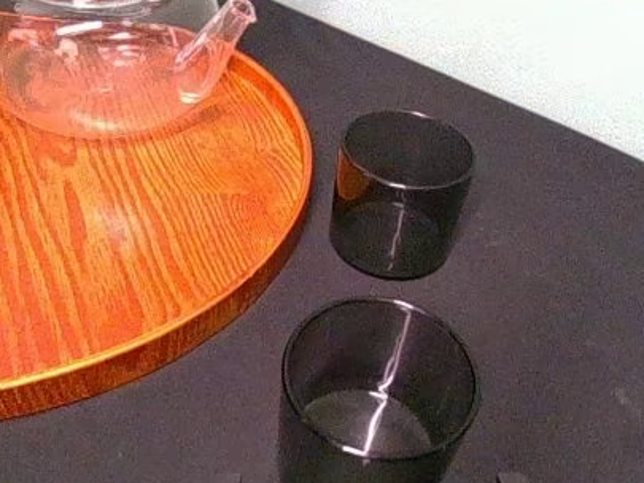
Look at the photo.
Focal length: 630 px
**Question:** Now determine: pixel (461, 105) or the tray at (27, 272), which is farther from the camera? Answer in a sentence.
**Answer:** Pixel (461, 105) is further away.

**Question:** Now determine: pixel (234, 348) or pixel (428, 353), which is farther from the camera? Answer in a sentence.
**Answer:** Pixel (234, 348) is further away.

**Question:** Now determine: pixel (242, 425) or pixel (477, 237), which is farther from the camera? Answer in a sentence.
**Answer:** Pixel (477, 237) is further away.

**Question:** How far does the camera sit from pixel (5, 439), in cm? No need to be exact. Answer in a sentence.
**Answer:** It's about 23 centimeters away.

**Question:** how far away is pixel (522, 467) from the camera in this shot
(Unit: cm) No need to be exact. Answer in a sentence.
**Answer:** It's roughly 24 centimeters from the lens.

